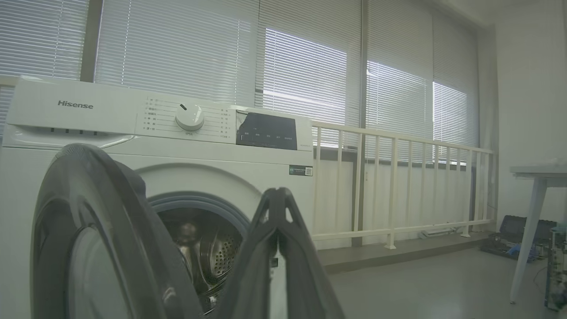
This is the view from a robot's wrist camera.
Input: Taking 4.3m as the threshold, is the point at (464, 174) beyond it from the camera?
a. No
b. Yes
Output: a.
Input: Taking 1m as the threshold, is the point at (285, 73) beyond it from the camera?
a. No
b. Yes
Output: b.
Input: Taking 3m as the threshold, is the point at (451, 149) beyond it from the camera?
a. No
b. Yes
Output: a.
